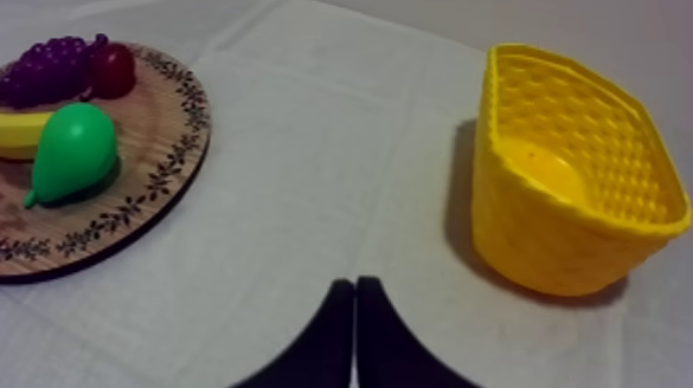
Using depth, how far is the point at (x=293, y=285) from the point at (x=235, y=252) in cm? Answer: roughly 4.7 cm
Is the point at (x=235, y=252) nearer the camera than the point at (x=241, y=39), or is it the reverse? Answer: the point at (x=235, y=252)
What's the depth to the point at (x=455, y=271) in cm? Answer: roughly 33.3 cm
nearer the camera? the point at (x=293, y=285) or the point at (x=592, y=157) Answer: the point at (x=293, y=285)
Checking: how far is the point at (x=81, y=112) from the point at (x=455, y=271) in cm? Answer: roughly 30.3 cm
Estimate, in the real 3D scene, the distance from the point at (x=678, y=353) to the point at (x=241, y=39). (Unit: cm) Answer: roughly 55.4 cm
